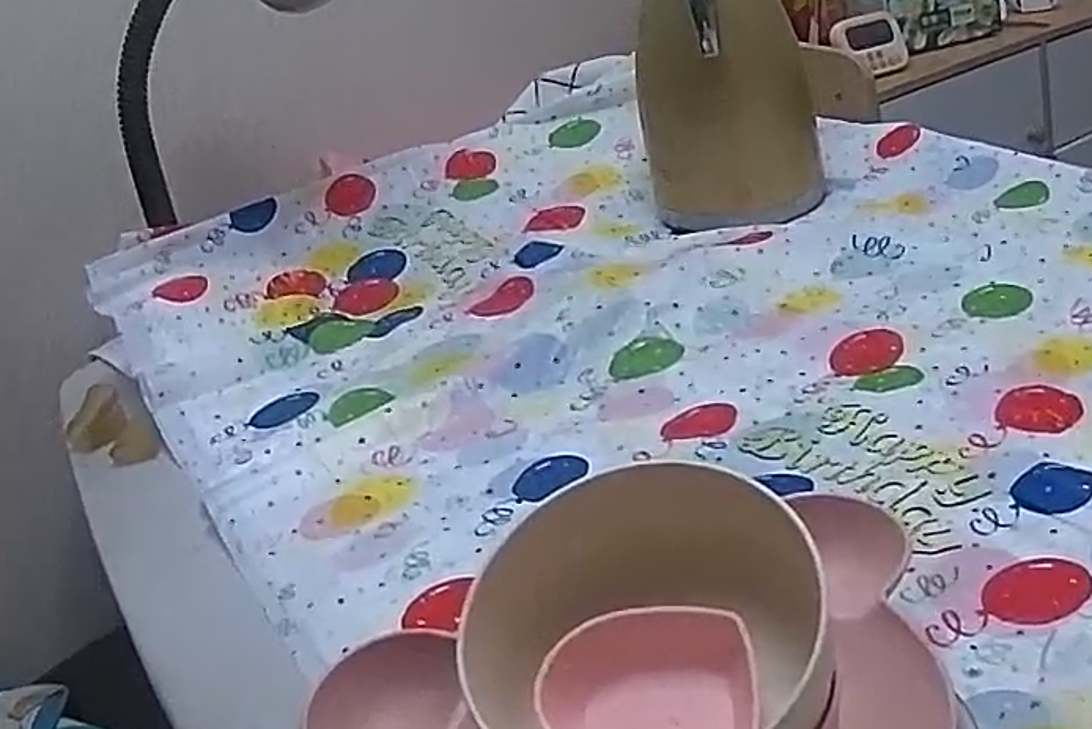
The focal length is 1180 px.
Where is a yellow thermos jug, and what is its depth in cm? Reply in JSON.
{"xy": [719, 115], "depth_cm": 86.7}
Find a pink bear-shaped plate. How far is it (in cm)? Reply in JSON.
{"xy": [383, 714], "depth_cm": 42.8}
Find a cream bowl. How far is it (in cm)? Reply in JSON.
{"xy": [553, 619], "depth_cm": 37.7}
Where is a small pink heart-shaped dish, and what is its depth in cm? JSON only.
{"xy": [647, 704], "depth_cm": 36.9}
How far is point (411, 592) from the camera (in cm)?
57.6
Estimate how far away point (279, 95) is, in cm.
108.5
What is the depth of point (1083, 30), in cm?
129.3
